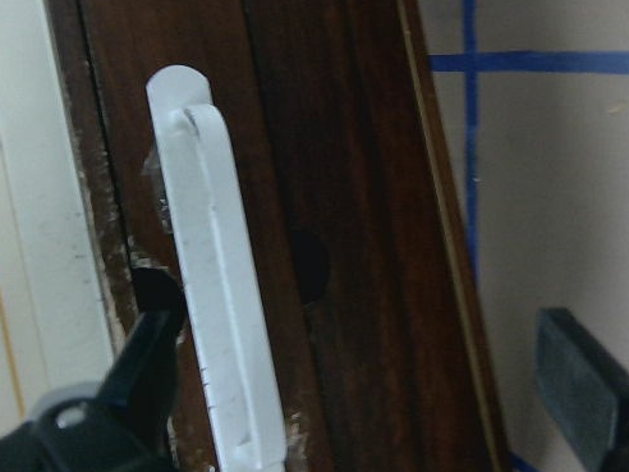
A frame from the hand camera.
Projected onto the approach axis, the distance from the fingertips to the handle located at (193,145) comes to 11.5 cm.
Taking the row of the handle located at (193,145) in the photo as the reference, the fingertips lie below it.
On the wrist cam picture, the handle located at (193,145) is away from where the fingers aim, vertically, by 2.6 cm up.
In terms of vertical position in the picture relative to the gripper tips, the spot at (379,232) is further up.
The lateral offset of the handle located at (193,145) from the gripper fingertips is 6.7 cm to the left.
